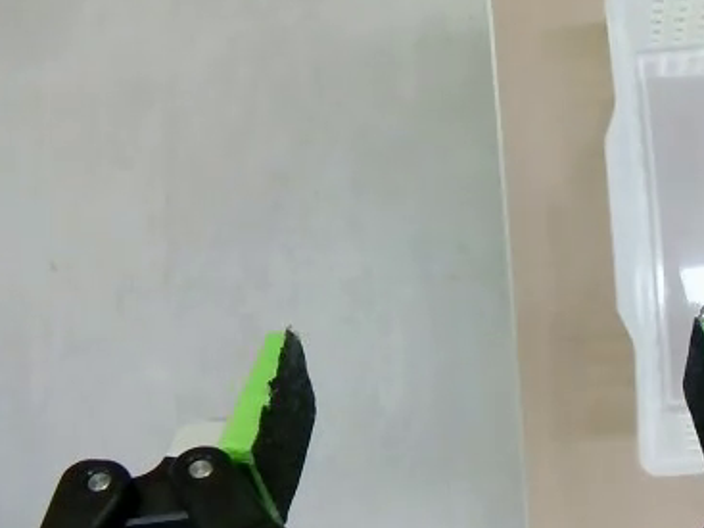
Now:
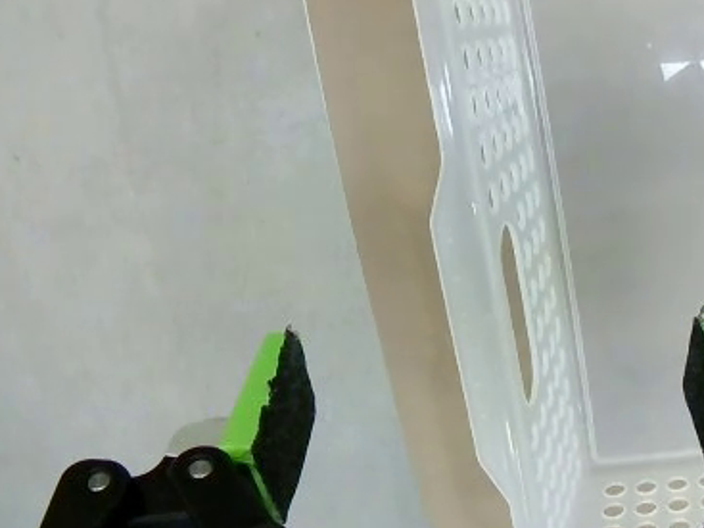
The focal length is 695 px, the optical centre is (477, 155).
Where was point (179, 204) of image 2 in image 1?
[212, 342]
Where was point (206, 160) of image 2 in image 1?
[247, 304]
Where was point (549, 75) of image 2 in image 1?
[656, 115]
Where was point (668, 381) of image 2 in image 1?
out of view
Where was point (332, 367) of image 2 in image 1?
[338, 519]
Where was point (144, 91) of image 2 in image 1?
[198, 230]
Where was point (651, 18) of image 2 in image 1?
out of view
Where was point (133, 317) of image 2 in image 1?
[142, 444]
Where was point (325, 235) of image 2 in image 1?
[351, 389]
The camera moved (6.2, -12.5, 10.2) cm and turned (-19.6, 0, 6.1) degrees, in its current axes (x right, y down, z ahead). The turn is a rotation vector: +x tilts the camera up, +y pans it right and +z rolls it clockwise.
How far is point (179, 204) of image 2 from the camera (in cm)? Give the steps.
Match in image 1: (212, 342)
Lens distortion: too large to triangulate
Depth ≈ 129.3 cm
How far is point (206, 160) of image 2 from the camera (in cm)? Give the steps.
Match in image 1: (247, 304)
Lens distortion: too large to triangulate
Depth ≈ 126.0 cm
